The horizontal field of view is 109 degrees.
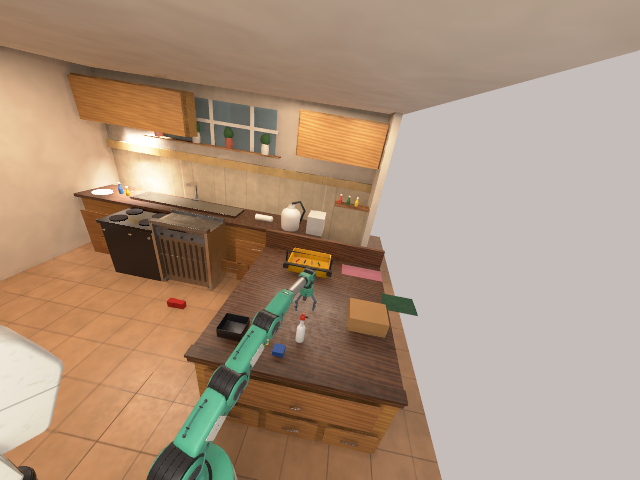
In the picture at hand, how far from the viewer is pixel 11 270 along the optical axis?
10.014ft

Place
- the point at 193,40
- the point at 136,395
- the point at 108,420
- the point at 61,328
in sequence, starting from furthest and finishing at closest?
1. the point at 61,328
2. the point at 136,395
3. the point at 108,420
4. the point at 193,40

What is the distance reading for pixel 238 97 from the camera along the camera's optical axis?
3.431m

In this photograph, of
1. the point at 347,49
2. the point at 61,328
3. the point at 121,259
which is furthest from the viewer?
the point at 121,259

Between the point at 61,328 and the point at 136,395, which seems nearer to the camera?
the point at 136,395

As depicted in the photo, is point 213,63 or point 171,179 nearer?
point 213,63

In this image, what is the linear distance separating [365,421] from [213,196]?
404.3cm

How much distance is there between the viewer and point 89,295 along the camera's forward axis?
2.968 meters

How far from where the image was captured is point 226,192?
4.132 metres

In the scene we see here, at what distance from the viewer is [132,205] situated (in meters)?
3.511

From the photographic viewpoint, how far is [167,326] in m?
2.729

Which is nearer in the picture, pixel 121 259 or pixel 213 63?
pixel 213 63

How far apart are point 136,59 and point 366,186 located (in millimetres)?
3017

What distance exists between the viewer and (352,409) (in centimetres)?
161.7

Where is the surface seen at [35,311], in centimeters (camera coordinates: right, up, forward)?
(-333.4, -83.8, 265.4)

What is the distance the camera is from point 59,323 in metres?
2.565

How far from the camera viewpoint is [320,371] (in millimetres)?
1625

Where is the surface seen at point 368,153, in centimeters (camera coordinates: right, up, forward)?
(68.0, 121.3, 317.6)

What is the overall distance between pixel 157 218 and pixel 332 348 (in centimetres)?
308.5

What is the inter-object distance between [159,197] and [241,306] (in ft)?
9.652

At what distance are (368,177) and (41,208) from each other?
4835 millimetres

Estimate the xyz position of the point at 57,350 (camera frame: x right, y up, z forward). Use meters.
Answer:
(-2.672, -1.125, 2.305)

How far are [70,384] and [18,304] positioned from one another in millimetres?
1572
